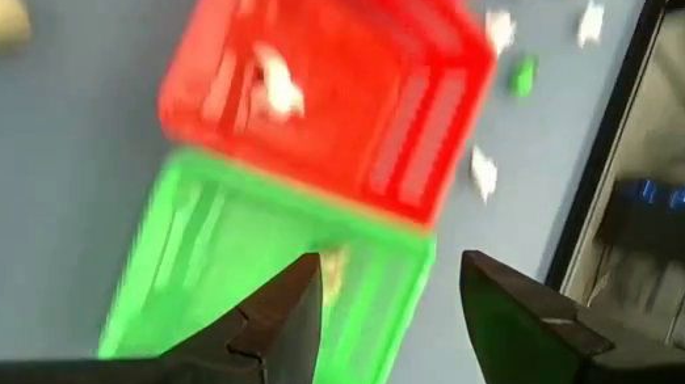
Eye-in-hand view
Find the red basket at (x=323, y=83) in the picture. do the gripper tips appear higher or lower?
lower
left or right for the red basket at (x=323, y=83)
left
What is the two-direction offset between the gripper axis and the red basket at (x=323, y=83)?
2.4 centimeters to the left, 3.6 centimeters up
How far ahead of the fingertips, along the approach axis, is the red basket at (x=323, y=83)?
15.1 centimeters
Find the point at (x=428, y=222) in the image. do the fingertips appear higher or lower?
lower
